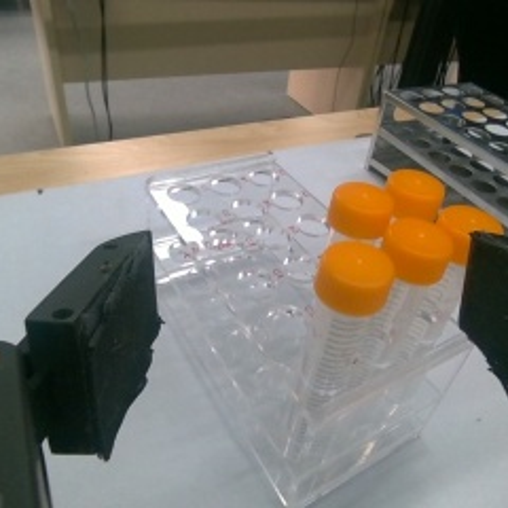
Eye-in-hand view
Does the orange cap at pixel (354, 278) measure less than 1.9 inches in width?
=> yes
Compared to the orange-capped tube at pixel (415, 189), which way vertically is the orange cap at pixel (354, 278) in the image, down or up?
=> down
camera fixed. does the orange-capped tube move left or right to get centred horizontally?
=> left
